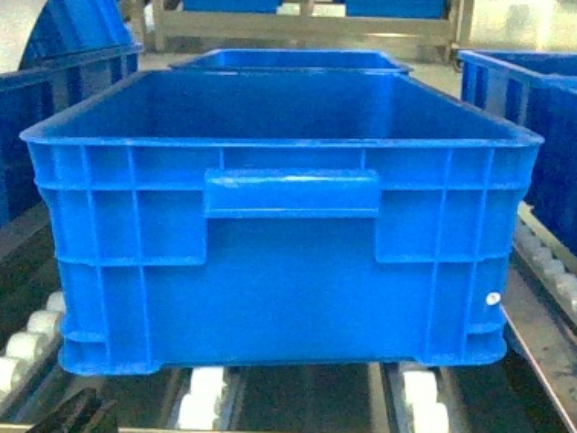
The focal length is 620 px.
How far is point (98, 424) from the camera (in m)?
0.10
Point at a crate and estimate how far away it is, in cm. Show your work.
Location: (266, 218)
Edge pixels: (52, 224), (514, 210)
Size in the image = sqrt((514 - 52)^2 + (224 - 210)^2) = 462 px
Physical size ≈ 28.5 cm
Distance from the camera = focal length * physical size / size in the image = 620 * 28.5 / 462 = 38.2 cm
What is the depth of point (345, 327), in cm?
41.4
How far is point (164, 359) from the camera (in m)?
0.41
